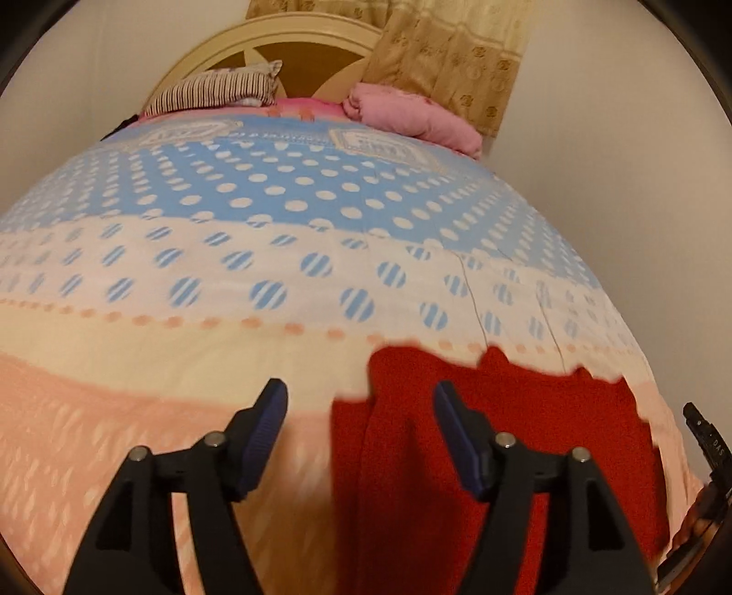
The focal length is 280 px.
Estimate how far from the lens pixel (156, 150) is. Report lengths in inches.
About 17 inches.

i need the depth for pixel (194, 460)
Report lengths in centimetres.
Looks like 6 centimetres.

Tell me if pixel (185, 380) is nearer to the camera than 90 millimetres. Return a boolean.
false

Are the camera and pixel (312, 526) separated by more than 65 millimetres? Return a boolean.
true

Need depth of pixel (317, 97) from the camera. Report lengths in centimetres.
Somewhere near 111 centimetres.

